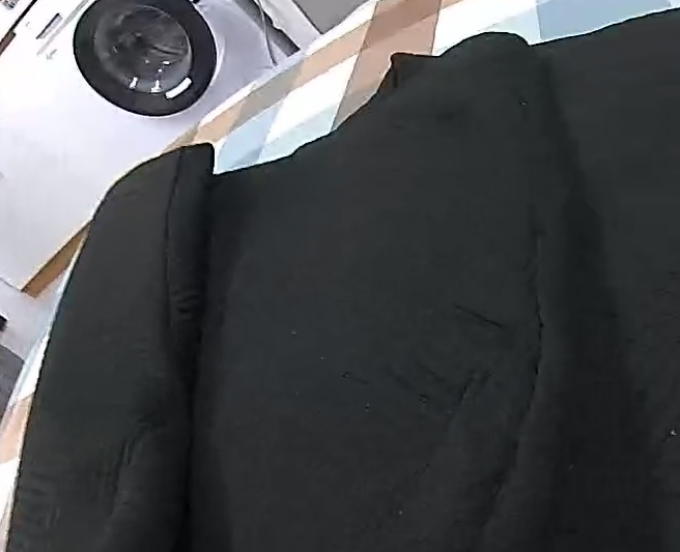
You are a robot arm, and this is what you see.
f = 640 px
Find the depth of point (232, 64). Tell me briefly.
Estimated at 2.39 meters.
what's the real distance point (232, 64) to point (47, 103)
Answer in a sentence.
My estimate is 0.87 meters.
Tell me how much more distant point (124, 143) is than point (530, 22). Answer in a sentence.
That's about 2.32 meters.
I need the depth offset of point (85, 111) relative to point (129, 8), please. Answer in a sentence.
Point (85, 111) sits 0.37 meters further back.
